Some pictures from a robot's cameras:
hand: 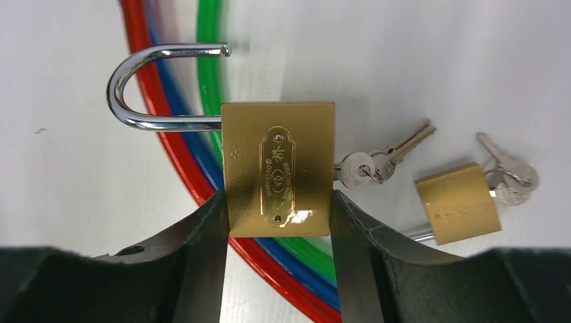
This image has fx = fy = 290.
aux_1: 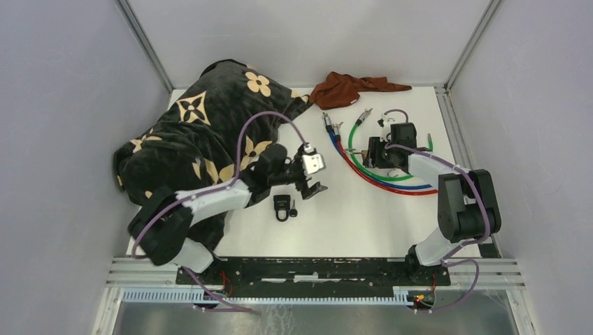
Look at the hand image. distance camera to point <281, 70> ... 16.5 cm.
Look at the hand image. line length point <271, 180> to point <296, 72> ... 6.6 cm.
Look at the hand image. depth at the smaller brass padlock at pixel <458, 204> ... 15.0 cm.
